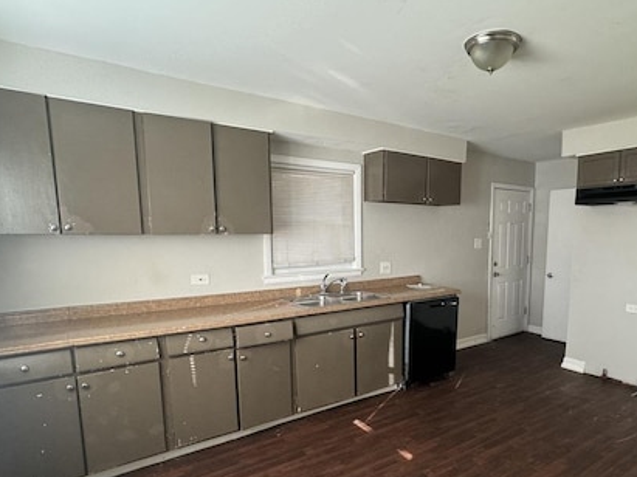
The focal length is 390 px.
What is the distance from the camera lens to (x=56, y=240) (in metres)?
2.87

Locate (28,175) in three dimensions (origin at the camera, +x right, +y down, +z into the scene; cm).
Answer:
(-159, -32, 262)

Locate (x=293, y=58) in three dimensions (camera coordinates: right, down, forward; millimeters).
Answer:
(-104, -1029, 2506)

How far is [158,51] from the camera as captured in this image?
8.51 feet

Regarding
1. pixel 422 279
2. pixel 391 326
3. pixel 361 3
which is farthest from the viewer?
pixel 422 279

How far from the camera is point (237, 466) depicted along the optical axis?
8.14ft

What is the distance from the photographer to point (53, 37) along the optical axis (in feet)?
8.31

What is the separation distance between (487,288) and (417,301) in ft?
5.93

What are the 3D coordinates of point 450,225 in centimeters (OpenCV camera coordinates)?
(161, -14, 450)

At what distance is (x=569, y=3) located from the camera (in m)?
1.69

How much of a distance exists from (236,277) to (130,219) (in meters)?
0.88

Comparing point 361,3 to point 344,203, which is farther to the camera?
point 344,203

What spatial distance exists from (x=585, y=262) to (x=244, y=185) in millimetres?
3422

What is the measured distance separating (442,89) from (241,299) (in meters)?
2.24

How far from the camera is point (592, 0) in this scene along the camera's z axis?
64.9 inches

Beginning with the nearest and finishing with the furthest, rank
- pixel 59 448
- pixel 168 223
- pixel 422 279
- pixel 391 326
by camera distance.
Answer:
pixel 59 448, pixel 168 223, pixel 391 326, pixel 422 279

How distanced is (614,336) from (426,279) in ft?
6.66

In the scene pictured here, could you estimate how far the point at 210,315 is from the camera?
292cm

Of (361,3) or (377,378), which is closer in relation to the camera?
(361,3)

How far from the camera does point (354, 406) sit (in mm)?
3212

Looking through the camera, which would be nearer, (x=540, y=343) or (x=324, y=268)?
(x=324, y=268)

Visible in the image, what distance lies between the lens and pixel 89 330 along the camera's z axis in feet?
8.38

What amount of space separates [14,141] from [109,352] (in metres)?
1.28
